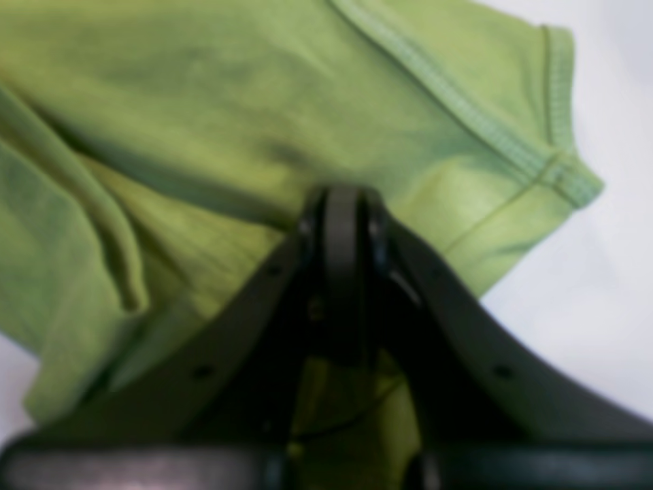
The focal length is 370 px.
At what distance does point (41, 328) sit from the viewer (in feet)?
0.393

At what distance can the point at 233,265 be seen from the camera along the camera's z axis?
4.64 inches

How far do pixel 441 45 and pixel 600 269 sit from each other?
3.68 inches

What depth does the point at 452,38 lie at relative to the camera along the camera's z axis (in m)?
0.118

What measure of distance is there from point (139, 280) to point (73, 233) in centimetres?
2.5

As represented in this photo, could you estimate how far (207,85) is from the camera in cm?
12.2

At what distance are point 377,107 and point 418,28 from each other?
29 mm

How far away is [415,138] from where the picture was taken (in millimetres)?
116

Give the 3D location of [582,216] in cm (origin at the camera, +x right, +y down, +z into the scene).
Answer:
(9.1, -1.0, 12.5)

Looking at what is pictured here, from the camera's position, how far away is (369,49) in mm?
118

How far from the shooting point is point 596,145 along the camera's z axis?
0.418 feet

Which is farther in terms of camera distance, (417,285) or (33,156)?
(33,156)

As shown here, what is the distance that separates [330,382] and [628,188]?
124 mm

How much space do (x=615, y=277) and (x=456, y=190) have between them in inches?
2.63

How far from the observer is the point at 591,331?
0.395 ft

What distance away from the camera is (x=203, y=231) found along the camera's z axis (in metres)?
0.121

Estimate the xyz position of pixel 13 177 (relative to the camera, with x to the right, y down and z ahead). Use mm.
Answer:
(-97, -21, 123)

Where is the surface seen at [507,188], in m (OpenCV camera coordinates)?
(0.058, -0.018, 0.115)

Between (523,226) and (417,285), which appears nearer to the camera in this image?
(417,285)

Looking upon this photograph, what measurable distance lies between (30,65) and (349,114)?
0.104m

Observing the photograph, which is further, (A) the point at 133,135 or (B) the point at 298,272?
(A) the point at 133,135
